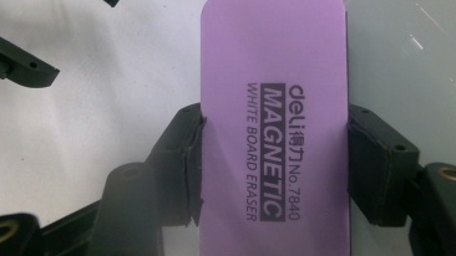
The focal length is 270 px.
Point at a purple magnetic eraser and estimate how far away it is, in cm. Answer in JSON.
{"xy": [275, 198], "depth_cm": 8.7}
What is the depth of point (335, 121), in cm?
8.7
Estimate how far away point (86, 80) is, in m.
0.225
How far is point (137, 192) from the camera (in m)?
0.062
